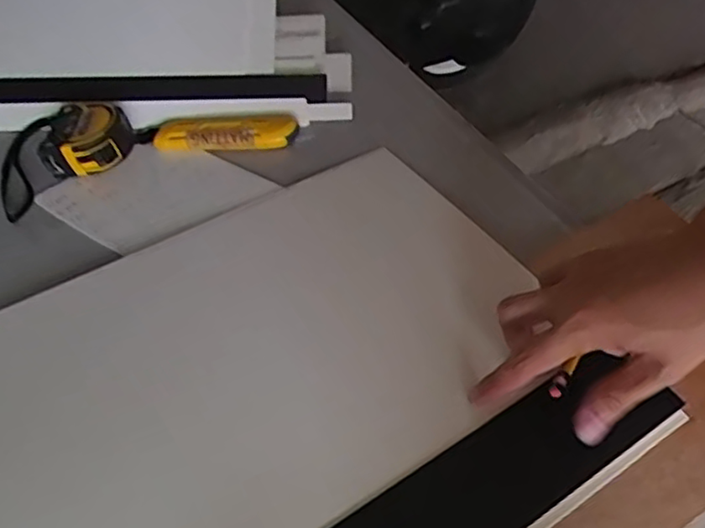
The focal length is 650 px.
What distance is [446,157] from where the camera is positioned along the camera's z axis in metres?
0.581

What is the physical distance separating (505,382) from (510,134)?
1449mm

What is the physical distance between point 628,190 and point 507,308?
1.434m

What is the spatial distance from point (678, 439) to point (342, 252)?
0.304 m

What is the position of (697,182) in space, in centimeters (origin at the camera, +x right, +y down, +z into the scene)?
(86.4, -20.5, 157.9)

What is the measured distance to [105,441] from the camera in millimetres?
562

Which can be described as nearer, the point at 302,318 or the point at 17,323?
the point at 17,323

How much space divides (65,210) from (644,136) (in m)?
1.570

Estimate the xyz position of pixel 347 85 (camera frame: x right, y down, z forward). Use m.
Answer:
(-0.005, -0.179, 0.651)

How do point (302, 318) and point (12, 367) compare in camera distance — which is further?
point (302, 318)

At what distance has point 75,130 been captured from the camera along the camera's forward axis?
59.0 centimetres

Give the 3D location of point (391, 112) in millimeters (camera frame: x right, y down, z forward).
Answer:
(38, -145, 621)

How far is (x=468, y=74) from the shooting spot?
6.387 feet

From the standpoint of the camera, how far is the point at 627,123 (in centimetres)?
172.9

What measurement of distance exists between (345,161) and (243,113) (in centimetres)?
11.6

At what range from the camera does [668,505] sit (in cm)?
34.9

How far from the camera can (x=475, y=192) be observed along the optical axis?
0.559 meters

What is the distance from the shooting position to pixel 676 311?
1.104 feet

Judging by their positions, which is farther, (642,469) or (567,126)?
(567,126)

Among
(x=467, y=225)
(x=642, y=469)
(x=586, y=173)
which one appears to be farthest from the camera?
(x=586, y=173)

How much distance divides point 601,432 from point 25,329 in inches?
16.22

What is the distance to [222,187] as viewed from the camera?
56.5cm

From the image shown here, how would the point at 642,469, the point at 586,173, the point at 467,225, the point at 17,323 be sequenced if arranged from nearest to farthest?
the point at 642,469 → the point at 17,323 → the point at 467,225 → the point at 586,173
